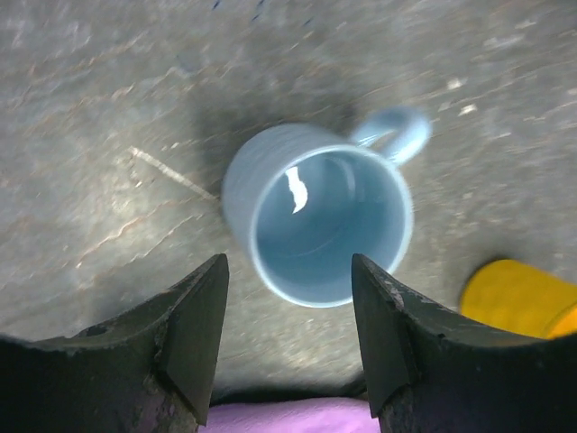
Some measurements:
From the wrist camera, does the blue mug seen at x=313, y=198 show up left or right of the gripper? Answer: The answer is right.
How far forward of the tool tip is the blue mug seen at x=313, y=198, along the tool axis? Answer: 3.9 inches in the pointing direction.
